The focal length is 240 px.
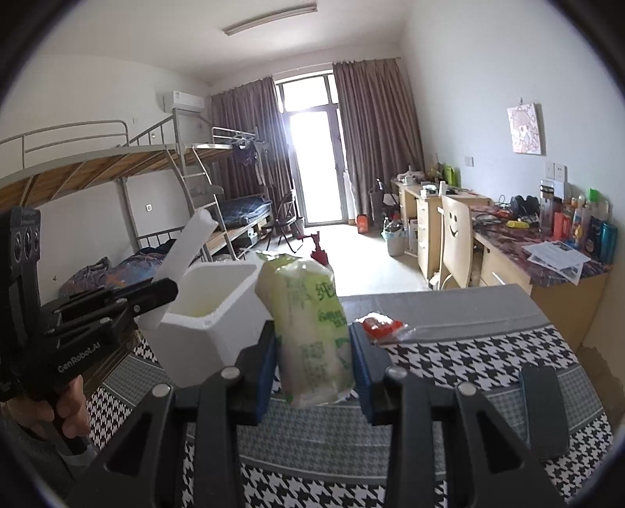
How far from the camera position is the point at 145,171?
6.930 feet

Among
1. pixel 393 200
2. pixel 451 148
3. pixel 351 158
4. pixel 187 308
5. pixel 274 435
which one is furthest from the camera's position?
pixel 351 158

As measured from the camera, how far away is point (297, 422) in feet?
0.877

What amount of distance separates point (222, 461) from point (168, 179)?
346.1 cm

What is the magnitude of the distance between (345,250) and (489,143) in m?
1.994

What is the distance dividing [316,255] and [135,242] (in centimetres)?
270.3

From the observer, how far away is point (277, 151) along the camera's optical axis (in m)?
3.441

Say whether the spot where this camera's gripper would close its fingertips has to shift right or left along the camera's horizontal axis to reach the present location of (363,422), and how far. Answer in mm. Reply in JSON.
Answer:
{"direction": "right", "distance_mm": 64}

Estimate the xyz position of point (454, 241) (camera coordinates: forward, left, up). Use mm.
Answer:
(1034, -699, 122)

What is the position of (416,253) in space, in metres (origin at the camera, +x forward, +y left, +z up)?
(2.367, -1.093, 0.141)

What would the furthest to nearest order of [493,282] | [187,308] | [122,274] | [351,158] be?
[351,158], [122,274], [493,282], [187,308]

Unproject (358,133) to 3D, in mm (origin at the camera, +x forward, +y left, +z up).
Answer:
(3162, -687, 1989)

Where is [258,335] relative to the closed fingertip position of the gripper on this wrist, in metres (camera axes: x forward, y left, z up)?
(0.184, 0.076, -0.058)

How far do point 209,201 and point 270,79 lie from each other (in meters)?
2.626

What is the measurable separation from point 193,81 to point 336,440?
15.164 feet

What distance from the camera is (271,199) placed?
12.209 feet

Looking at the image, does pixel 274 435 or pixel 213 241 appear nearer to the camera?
pixel 274 435

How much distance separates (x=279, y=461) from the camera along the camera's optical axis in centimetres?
21.3

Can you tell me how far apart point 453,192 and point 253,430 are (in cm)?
205.6

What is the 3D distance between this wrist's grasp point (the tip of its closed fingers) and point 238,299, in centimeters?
17.0

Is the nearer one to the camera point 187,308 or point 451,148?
point 187,308

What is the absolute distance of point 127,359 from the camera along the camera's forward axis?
0.394m

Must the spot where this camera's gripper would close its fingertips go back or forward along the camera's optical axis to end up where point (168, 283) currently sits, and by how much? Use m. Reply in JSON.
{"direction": "forward", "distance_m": 0.028}

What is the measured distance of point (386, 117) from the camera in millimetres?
2976

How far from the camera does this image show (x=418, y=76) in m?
2.226

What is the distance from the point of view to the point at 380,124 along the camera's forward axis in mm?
3042

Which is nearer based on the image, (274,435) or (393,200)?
(274,435)
